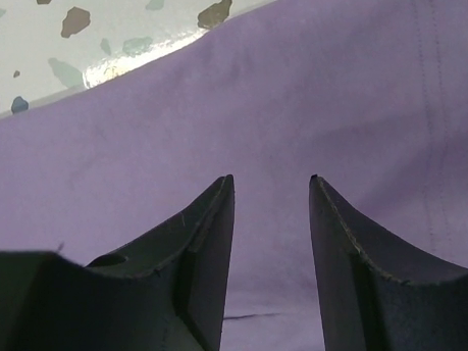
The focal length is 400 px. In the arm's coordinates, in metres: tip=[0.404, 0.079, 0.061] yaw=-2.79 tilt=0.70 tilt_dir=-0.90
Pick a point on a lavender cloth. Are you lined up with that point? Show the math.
Lavender cloth: pixel (360, 81)
Spot straight below the gripper: (296, 154)
Error right in the image ~ 0.028 m
Error up in the image ~ 0.036 m
Image right, in the arm's axes = (cos(yaw), sin(yaw)) = (cos(-2.79), sin(-2.79)) = (-0.939, -0.344)
Image up, in the arm's axes = (-sin(yaw), cos(yaw)) = (0.344, -0.939)
Move = error right * image right + error up * image up = 0.028 * (-0.939, -0.344) + 0.036 * (0.344, -0.939) = (-0.014, -0.043) m
New position = tip + move = (0.404, 0.079) + (-0.014, -0.043) = (0.390, 0.036) m
Length of the move = sqrt((-0.014)**2 + (-0.043)**2) = 0.045 m
Lined up (within 0.02 m)? 0.045 >= 0.02, so no
